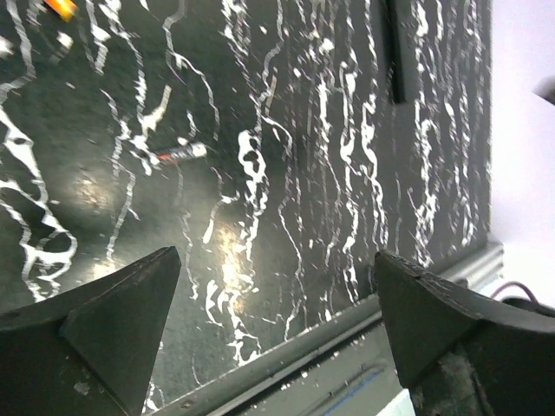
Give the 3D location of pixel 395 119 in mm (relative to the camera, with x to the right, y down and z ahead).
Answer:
(149, -117, 429)

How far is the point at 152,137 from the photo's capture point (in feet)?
0.77

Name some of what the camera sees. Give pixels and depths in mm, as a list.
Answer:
- slim black strip [395,52]: 418 mm

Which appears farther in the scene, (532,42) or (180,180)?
(532,42)

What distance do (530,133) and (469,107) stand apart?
0.581 feet

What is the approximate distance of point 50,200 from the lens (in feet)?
0.65

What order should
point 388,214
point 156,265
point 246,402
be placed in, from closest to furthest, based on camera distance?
1. point 156,265
2. point 246,402
3. point 388,214

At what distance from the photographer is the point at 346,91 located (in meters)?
0.36

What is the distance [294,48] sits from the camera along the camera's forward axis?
0.31m

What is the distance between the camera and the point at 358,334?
409 millimetres

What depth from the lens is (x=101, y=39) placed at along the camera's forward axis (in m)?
0.21

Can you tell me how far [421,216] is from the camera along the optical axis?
48.6 cm

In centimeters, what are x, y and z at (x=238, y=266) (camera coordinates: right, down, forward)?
(-3.4, 4.7, 28.9)

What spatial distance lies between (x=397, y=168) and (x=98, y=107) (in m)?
0.35

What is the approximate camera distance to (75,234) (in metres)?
0.21

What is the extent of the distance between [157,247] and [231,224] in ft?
0.21

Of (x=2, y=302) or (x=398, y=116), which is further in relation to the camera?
(x=398, y=116)
